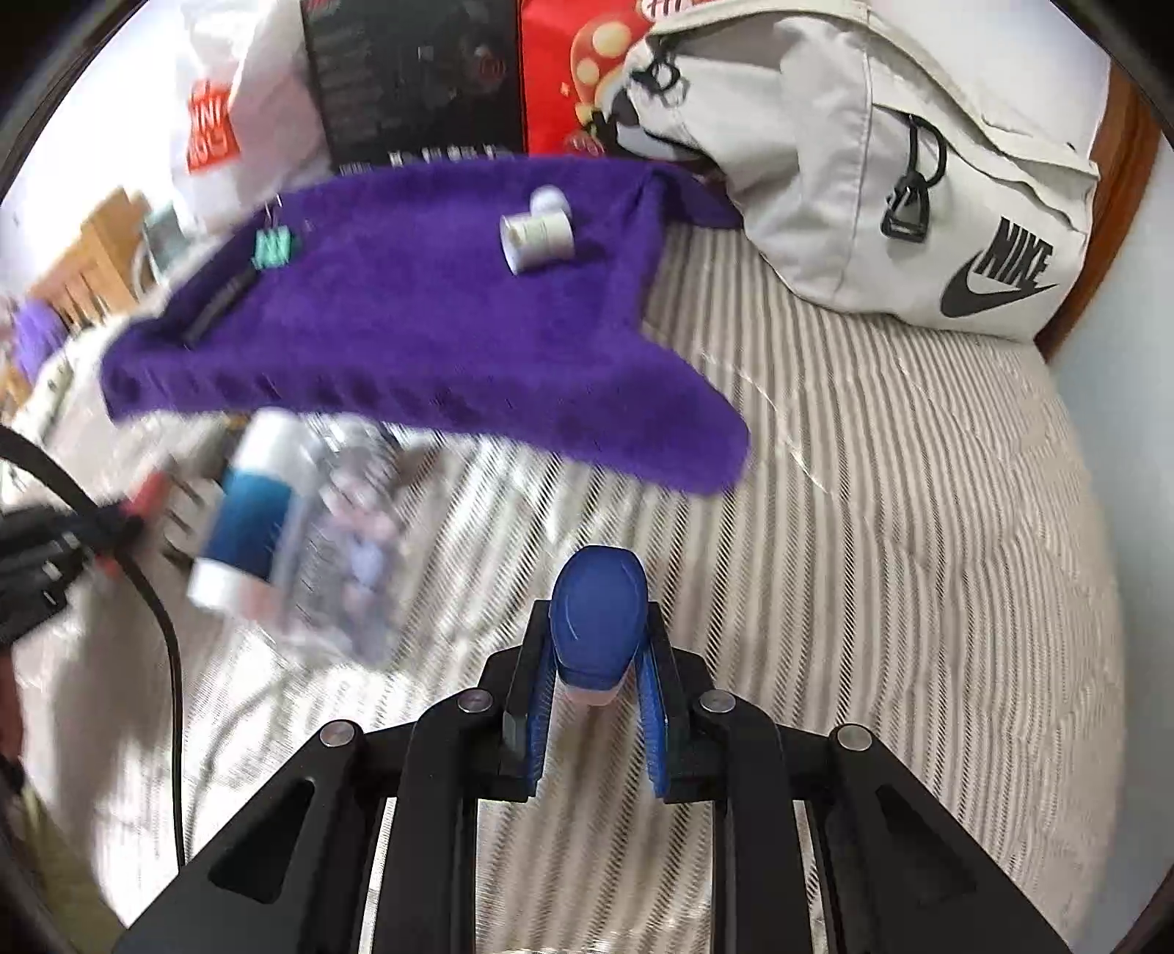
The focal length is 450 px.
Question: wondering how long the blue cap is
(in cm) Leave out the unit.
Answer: 3.2

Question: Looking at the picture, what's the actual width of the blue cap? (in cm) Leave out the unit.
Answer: 2.0

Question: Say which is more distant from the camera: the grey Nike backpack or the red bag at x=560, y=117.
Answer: red bag

